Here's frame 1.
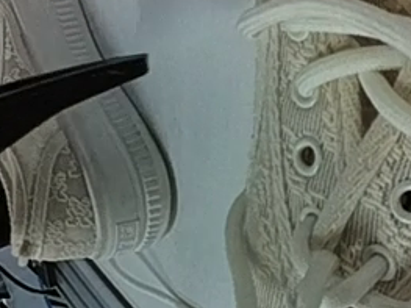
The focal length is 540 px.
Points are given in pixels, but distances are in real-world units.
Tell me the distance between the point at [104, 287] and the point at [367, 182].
35.8 cm.
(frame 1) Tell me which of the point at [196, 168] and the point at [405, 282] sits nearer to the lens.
The point at [405, 282].
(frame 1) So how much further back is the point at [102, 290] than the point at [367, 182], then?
31.9 cm.
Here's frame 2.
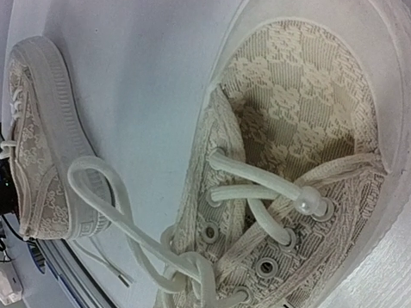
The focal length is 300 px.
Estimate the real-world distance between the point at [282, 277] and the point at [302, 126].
6.0 cm.
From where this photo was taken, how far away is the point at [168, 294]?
12.5 cm.
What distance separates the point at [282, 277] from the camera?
10.5 cm.
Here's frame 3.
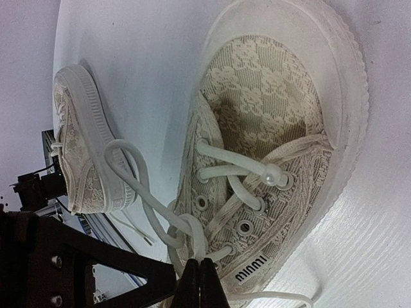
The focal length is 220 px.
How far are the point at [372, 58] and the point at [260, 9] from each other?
7.1 cm.
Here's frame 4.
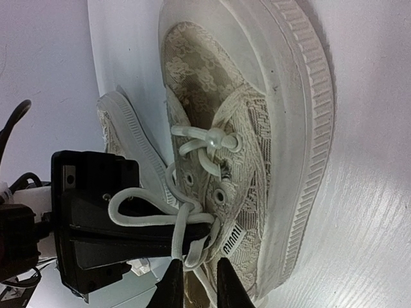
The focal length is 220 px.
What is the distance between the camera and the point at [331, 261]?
12.4 cm.
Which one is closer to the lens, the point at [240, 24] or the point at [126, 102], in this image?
The point at [240, 24].
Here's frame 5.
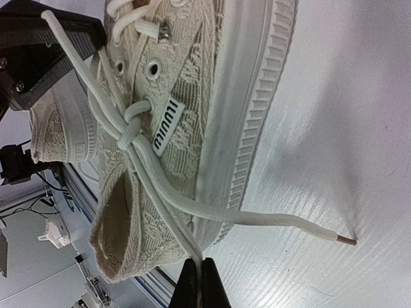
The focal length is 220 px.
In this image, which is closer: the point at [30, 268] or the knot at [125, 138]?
The knot at [125, 138].
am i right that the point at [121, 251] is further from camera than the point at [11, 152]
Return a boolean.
False
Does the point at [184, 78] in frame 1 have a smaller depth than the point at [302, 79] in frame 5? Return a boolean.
False
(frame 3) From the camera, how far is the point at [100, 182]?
24.5 cm.
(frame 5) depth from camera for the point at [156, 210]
9.5 cm.
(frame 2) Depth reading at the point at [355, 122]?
8.7 cm.
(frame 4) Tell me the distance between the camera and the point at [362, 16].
6.6 cm.
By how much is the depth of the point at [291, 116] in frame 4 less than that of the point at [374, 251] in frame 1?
2.6 cm.
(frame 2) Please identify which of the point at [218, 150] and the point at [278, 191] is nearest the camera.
The point at [278, 191].
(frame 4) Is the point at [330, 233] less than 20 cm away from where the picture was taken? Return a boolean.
True
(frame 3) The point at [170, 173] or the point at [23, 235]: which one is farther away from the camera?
The point at [170, 173].
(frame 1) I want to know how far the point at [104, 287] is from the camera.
42.8 cm.
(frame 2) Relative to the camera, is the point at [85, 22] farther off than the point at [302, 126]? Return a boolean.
True
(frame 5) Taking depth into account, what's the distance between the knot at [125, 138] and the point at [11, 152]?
49.0 cm.
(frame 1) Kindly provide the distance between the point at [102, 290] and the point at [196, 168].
20.3 cm.
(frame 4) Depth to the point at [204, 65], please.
11.2 cm.
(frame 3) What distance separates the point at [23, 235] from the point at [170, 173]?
15.6 cm.
